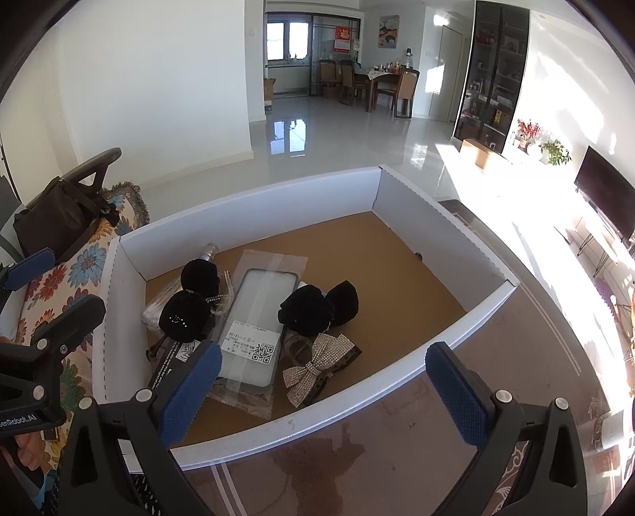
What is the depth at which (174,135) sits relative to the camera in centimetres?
136.8

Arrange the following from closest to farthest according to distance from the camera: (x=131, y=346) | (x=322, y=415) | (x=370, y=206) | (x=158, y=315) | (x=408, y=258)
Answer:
(x=322, y=415) < (x=131, y=346) < (x=158, y=315) < (x=408, y=258) < (x=370, y=206)

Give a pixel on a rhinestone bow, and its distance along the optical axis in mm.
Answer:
[317, 364], 222 mm

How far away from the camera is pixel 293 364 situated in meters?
0.245

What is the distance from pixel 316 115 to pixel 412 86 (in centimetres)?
174.4

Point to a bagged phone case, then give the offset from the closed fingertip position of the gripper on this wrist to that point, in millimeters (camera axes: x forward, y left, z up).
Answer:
[258,313], offset (145, 75, -11)

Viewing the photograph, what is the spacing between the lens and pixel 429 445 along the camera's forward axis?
204 mm

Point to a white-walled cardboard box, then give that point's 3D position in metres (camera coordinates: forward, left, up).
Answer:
[258,202], at (0.353, 0.097, 0.106)

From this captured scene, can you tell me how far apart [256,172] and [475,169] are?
229.8 centimetres

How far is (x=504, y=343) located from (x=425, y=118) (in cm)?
472.3

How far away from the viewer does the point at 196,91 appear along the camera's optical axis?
1.206 m

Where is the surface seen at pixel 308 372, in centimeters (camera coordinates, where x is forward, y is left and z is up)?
(22.1, 1.3, -9.7)

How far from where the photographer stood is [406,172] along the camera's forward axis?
1857mm

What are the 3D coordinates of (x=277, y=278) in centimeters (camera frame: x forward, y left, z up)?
(31.2, 5.7, -0.9)

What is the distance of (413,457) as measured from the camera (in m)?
0.196

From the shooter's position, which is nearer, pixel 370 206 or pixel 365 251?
pixel 365 251

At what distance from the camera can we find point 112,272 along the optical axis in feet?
0.742

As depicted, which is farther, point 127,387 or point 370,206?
point 370,206

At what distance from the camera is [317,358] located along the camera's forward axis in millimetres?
227

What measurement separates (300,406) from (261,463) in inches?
3.21
